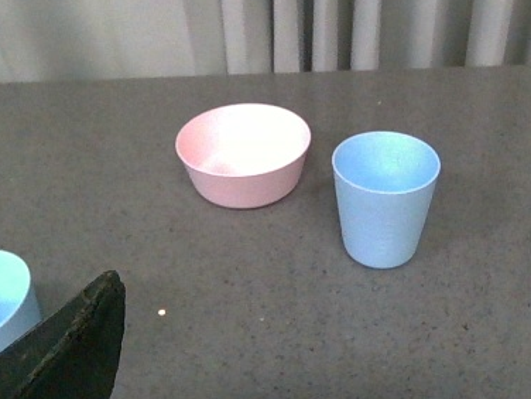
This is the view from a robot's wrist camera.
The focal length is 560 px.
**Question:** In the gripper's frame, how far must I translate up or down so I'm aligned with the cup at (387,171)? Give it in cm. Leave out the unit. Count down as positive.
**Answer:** 16.4

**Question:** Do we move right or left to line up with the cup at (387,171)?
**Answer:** right

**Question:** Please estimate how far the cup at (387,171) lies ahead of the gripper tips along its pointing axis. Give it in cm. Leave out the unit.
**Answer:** 30.7

